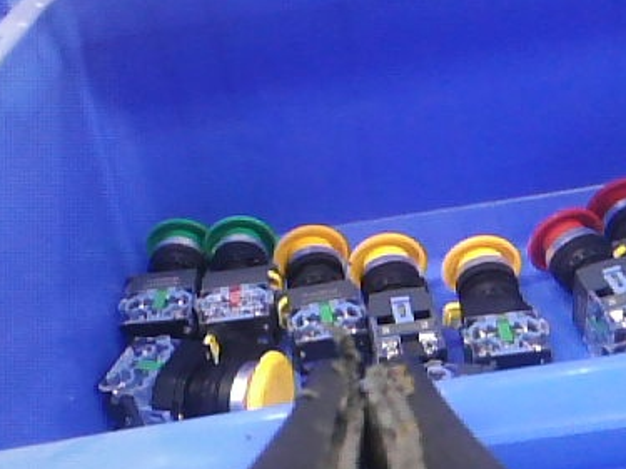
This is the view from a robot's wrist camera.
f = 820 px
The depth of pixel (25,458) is 0.14 m.
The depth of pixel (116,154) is 0.42 m.
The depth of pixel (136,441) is 0.14 m.
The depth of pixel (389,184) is 0.46 m.
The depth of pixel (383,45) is 0.41 m.
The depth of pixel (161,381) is 0.35 m.
